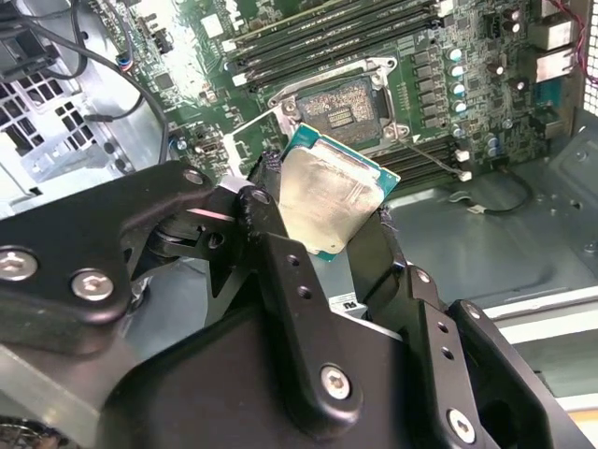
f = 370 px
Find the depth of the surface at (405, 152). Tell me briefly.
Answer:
31.5cm or so.
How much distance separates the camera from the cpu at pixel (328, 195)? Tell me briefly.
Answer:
14.6cm or so.
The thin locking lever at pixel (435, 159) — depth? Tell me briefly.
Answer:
It's 31.8cm away.
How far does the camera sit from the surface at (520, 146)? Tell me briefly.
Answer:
Depth: 31.3cm.
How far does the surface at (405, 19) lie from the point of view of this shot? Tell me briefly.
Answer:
Estimated at 25.7cm.
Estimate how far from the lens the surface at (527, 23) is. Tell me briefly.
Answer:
Estimated at 25.7cm.
